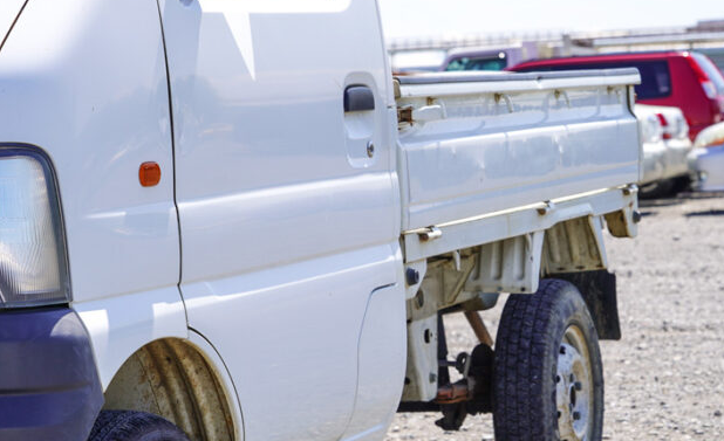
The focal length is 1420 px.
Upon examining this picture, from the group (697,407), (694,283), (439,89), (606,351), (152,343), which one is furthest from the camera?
(694,283)

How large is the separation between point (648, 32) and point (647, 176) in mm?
33502

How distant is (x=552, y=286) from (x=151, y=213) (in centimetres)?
267

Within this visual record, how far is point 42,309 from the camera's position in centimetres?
256

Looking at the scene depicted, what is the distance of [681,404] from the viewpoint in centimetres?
701

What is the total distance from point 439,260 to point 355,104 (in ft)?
3.75

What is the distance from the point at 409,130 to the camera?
13.6ft

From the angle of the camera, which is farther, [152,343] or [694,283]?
[694,283]

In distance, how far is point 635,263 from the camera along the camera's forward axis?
1260 centimetres

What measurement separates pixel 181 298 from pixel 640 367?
5444 mm

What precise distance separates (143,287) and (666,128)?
15.1 metres

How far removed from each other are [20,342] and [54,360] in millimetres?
69

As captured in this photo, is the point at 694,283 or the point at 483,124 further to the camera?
the point at 694,283

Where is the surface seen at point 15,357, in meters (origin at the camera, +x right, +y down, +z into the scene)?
(-0.60, 0.24, 2.46)

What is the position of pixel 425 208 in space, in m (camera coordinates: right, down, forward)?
(0.19, -0.03, 4.17)

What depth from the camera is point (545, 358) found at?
4987 mm

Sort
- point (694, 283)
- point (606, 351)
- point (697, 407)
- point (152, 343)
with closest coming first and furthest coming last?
point (152, 343) → point (697, 407) → point (606, 351) → point (694, 283)

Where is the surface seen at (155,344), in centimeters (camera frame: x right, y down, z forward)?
(-44, 27, 303)

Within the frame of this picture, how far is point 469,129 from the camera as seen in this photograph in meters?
4.59

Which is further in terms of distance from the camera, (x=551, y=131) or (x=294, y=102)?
(x=551, y=131)

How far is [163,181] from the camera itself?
2.92m

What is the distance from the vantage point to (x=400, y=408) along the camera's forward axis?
5.04 metres

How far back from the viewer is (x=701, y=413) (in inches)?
267
